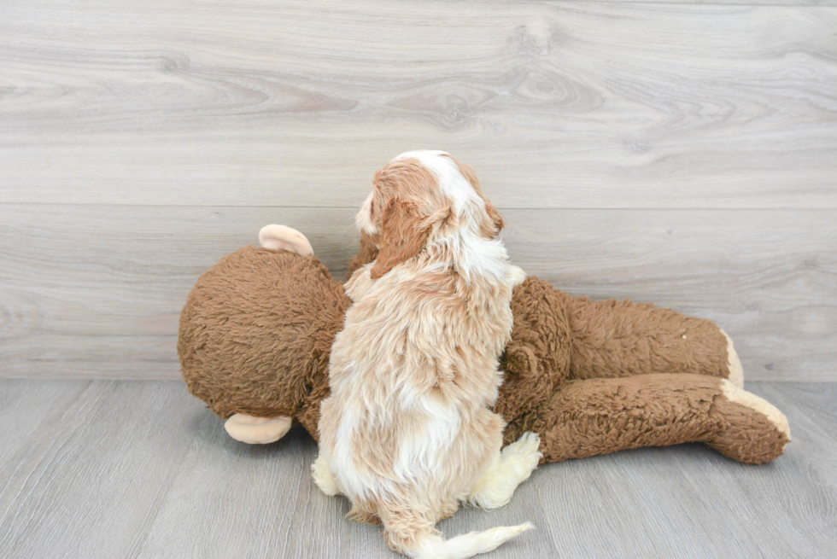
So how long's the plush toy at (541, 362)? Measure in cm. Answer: around 56.0 cm
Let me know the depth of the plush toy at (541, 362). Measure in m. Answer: around 0.696 m
